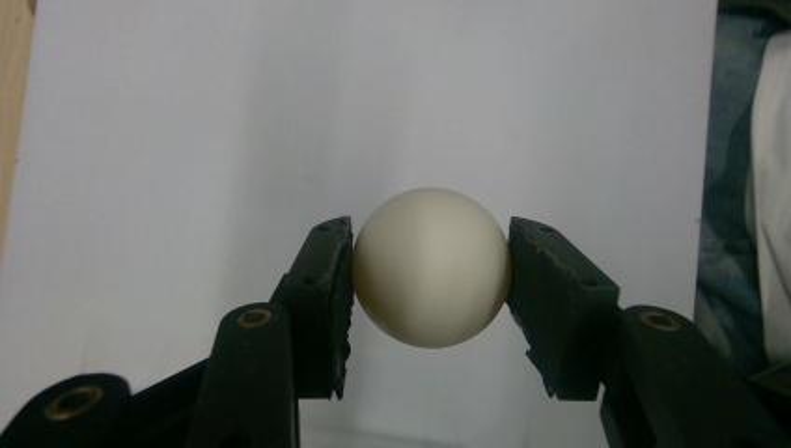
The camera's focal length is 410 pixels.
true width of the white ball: 3.3 cm
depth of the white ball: 8.0 cm
